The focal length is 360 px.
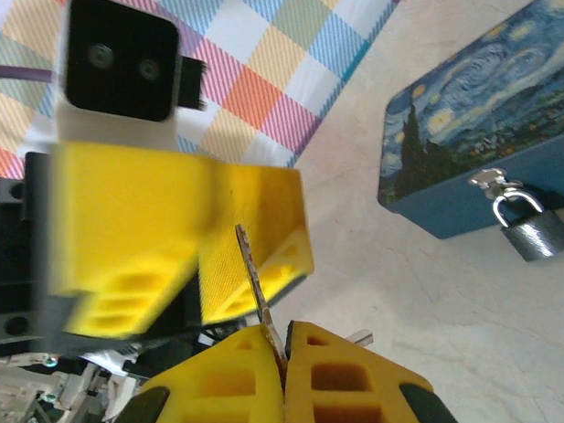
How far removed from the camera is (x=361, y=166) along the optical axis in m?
0.486

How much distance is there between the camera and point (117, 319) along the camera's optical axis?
0.092 m

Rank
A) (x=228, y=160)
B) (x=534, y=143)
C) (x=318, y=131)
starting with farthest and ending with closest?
(x=228, y=160) > (x=318, y=131) > (x=534, y=143)

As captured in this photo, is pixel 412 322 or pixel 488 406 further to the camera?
pixel 412 322

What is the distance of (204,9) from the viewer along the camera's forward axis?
0.620 m

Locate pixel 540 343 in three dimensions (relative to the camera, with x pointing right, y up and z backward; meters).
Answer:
(0.161, -0.083, -0.224)

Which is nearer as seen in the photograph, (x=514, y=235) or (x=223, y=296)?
(x=223, y=296)

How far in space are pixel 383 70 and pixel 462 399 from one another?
0.470m

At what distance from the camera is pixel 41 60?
22.71 inches

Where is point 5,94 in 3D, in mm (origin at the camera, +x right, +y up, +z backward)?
(-456, 193, -579)

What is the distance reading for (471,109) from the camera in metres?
0.257

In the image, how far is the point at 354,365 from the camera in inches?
2.77

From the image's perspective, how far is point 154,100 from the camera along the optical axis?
143mm

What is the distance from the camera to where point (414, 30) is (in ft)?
1.757

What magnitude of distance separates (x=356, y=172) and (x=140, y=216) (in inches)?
17.44

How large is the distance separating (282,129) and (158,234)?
68.4cm

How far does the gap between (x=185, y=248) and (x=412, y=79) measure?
0.487 meters

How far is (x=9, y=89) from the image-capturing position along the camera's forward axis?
1.896 ft

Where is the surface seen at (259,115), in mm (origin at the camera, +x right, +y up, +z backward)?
(-45, 190, -710)

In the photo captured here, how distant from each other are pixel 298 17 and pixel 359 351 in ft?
2.330

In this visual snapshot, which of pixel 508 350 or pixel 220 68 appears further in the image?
pixel 220 68

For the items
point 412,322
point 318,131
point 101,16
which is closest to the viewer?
point 101,16

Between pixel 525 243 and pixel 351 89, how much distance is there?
0.450 metres
